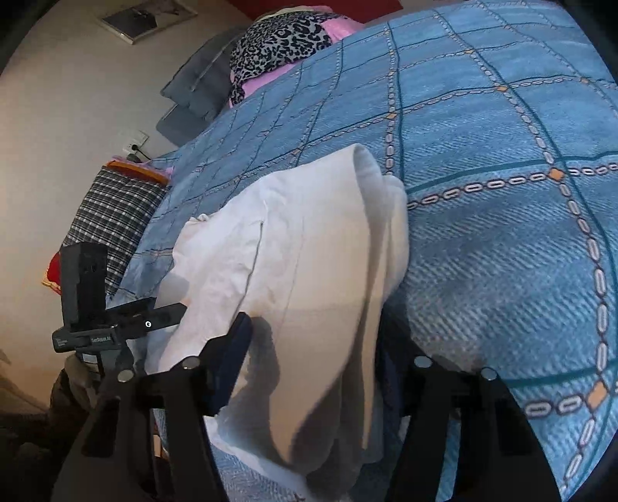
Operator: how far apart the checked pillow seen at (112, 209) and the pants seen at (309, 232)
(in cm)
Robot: 86.5
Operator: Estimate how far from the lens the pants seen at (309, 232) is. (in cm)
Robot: 13.9
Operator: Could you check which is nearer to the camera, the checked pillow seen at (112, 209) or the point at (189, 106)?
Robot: checked pillow seen at (112, 209)
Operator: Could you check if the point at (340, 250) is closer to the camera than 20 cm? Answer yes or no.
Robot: Yes
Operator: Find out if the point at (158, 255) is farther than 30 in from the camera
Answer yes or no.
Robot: No
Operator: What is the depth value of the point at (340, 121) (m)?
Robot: 0.264
